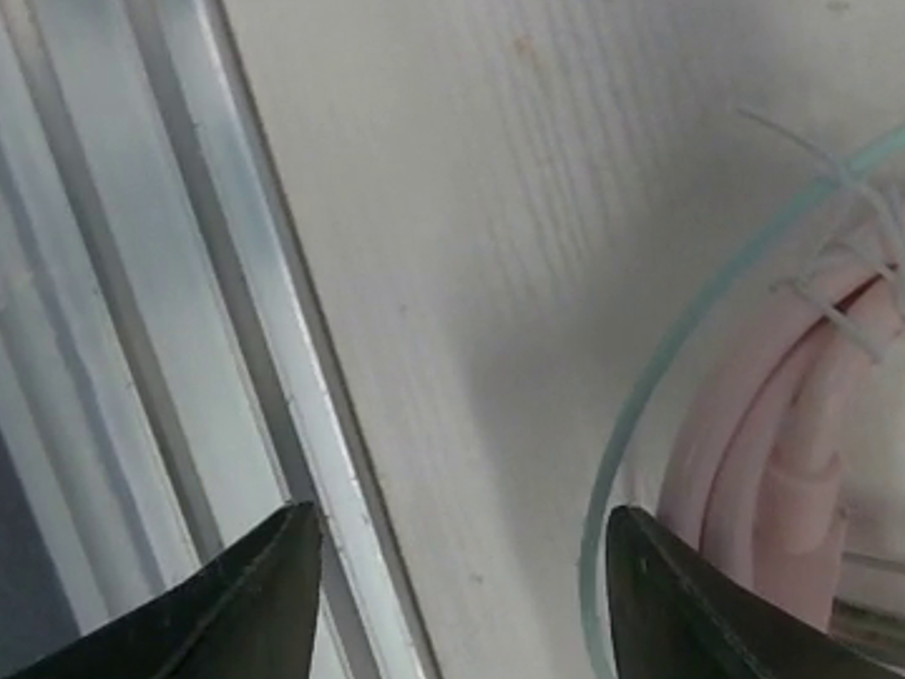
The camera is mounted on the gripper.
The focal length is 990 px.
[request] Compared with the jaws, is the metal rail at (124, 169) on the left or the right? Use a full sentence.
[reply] To line up with the metal rail at (124, 169), the gripper must shift left.
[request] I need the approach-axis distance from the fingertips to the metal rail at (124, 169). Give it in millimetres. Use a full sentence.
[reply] The metal rail at (124, 169) lies ahead of the gripper tips, along the gripper axis, by 87 millimeters.
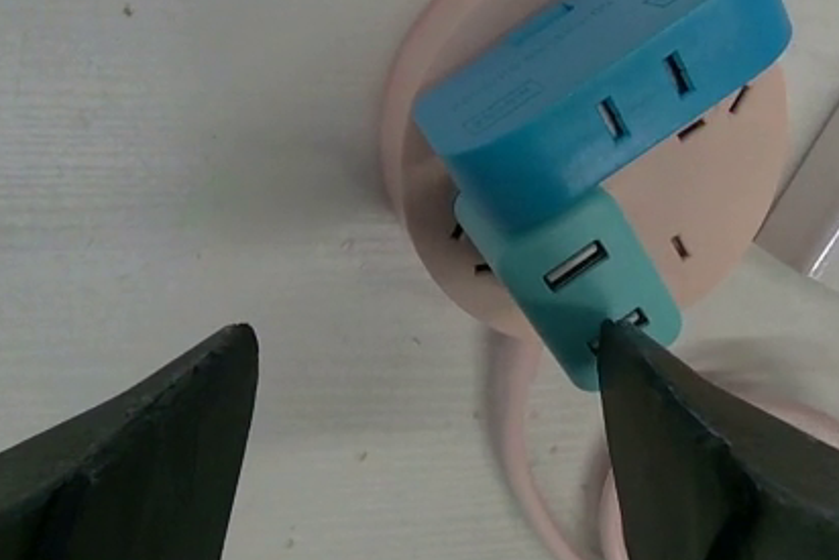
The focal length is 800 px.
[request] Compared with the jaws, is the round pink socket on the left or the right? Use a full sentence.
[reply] To line up with the round pink socket, the gripper must shift right.
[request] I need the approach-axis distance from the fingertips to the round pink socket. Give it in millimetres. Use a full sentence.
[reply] The round pink socket lies ahead of the gripper tips, along the gripper axis, by 57 millimeters.
